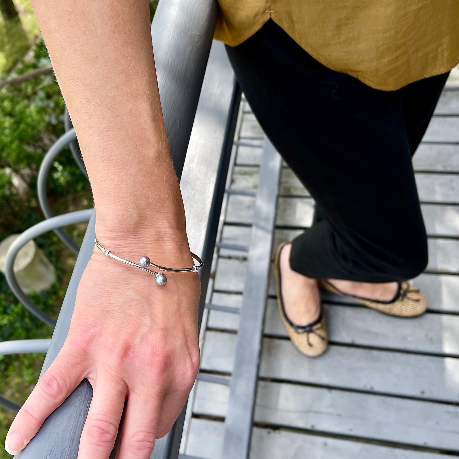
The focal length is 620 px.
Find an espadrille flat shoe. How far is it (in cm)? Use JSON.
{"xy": [306, 332], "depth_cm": 112.1}
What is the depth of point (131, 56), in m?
0.47
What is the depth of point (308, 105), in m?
0.61
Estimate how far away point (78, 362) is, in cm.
44.2
